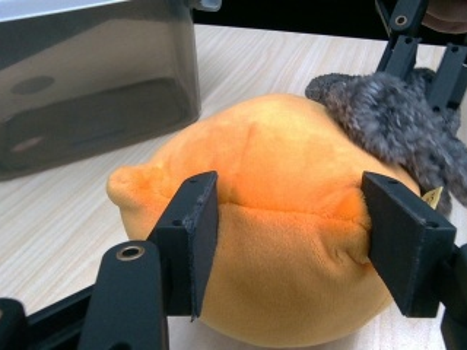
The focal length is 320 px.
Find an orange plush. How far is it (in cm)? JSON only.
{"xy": [296, 292], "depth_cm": 9.0}
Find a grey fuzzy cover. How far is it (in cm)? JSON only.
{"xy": [375, 104], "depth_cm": 12.6}
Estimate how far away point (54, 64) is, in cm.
22.0
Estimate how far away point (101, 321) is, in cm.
4.8
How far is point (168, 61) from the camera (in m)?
0.257
